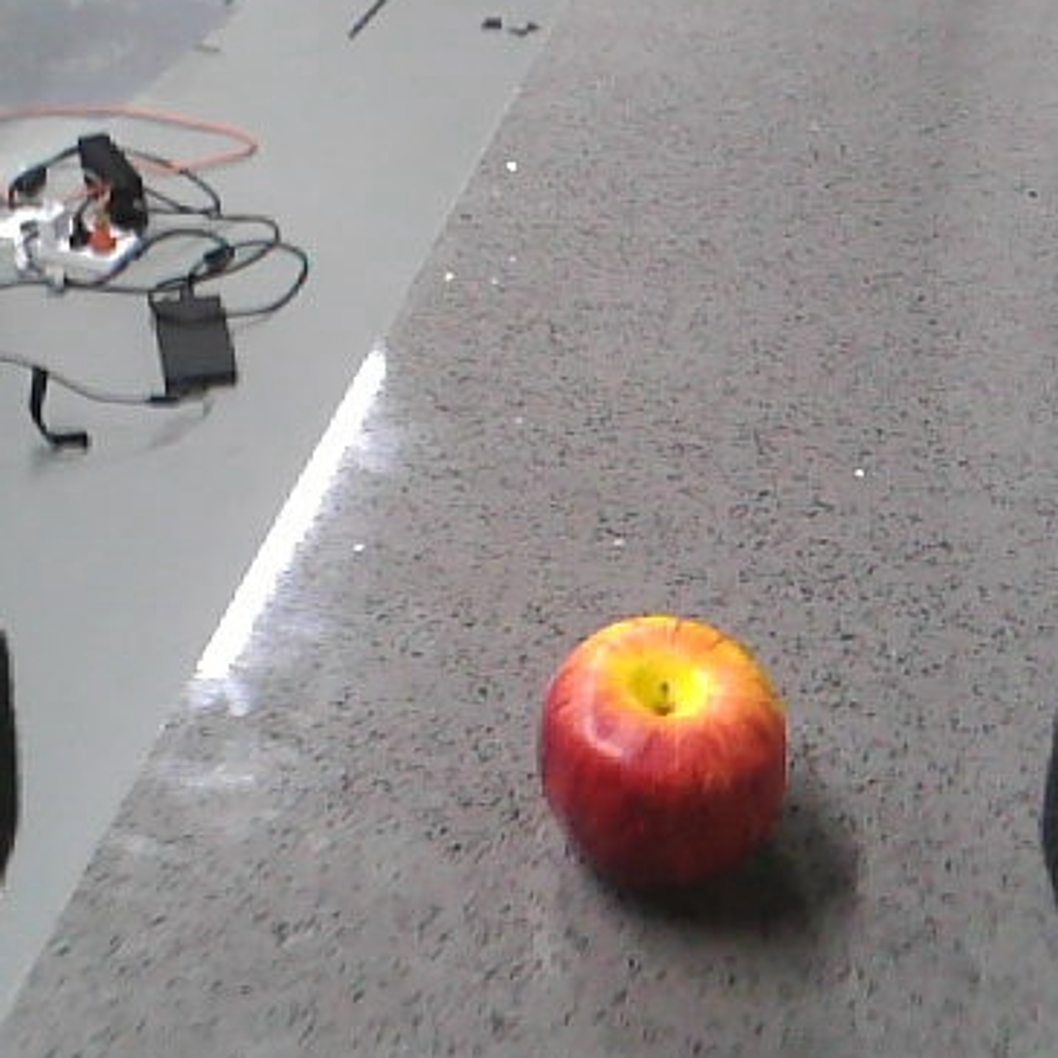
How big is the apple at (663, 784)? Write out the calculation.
Real size ~ 7.4 cm
Opposite edges: (663, 615), (663, 885)
Apparent size = 885 - 615 = 270 px
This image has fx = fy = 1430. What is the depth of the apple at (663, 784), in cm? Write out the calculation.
Depth = focal length * real size / apparent size = 1430 * 7.4 / 270 = 39.2 cm
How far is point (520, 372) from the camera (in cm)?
62.8
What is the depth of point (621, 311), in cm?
67.3
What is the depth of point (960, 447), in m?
0.601
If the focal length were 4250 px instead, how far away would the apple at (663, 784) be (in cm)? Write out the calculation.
Depth = focal length * real size / apparent size = 4250 * 7.4 / 270 = 116.5 cm
